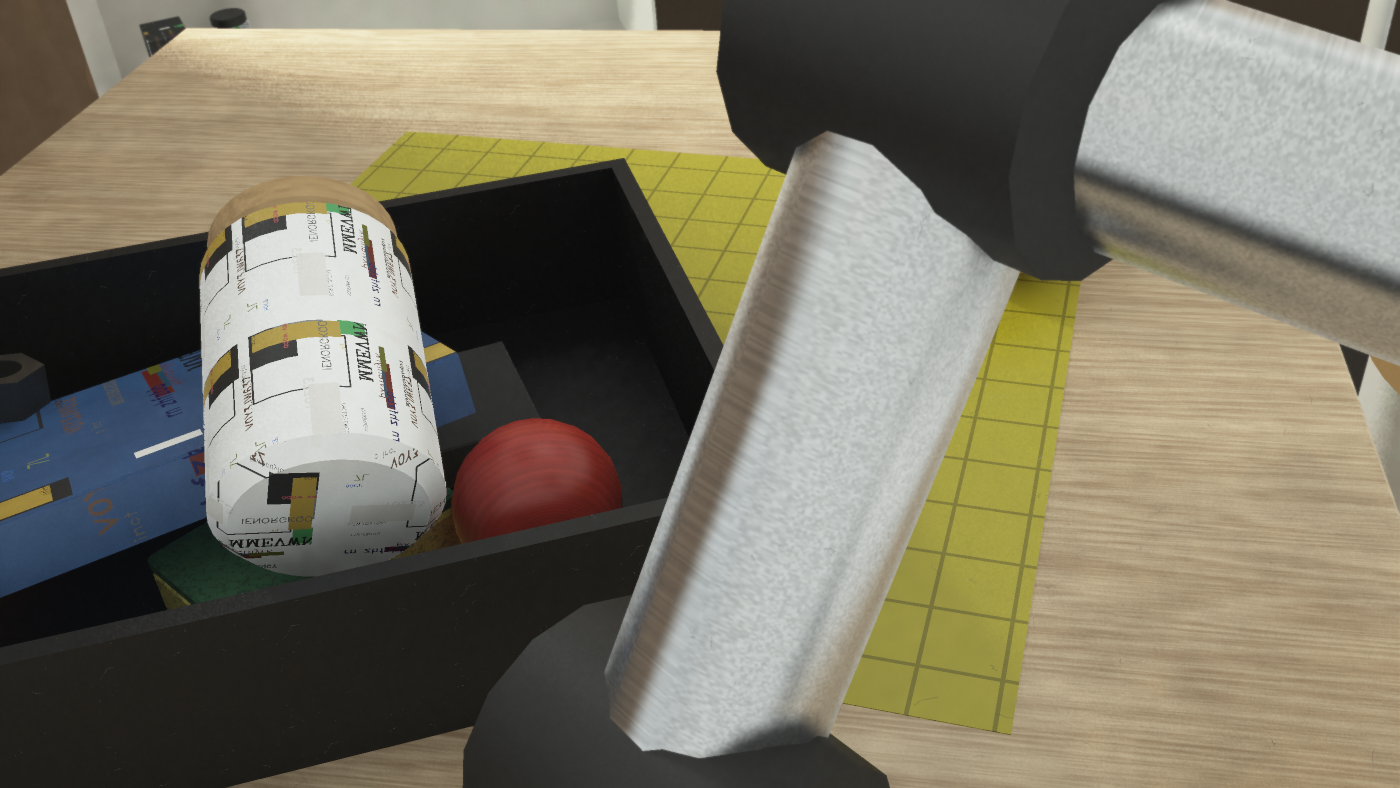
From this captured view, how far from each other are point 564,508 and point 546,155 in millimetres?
399

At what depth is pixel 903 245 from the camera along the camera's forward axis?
10.23 inches

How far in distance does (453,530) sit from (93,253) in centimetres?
22.8

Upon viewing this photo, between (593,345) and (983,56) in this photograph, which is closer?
(983,56)

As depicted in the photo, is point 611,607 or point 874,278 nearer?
point 874,278

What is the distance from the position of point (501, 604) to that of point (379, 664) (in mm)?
44

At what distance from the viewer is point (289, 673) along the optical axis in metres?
0.44

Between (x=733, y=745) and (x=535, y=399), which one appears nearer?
(x=733, y=745)

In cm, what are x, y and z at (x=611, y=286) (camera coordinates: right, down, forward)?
(-4.4, -5.4, 68.5)

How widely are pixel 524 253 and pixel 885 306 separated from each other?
1.377 ft

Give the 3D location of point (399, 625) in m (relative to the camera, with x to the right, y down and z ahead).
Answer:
(-0.096, 0.074, 0.438)

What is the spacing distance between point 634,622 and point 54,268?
423 millimetres

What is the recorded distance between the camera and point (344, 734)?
1.505 feet

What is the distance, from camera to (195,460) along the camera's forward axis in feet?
1.53

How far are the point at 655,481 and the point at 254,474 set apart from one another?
7.36 inches

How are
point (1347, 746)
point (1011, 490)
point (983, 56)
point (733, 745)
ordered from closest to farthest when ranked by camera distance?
point (983, 56)
point (733, 745)
point (1347, 746)
point (1011, 490)

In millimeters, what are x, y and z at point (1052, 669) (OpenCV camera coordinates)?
(123, 96, 477)

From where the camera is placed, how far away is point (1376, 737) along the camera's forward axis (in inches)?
17.53

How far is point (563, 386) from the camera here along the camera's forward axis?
2.066 ft

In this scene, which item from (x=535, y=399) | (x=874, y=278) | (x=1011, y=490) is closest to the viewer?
(x=874, y=278)

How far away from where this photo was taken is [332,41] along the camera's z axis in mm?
1017

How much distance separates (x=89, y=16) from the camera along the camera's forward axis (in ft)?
7.10

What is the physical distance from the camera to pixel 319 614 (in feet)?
1.40
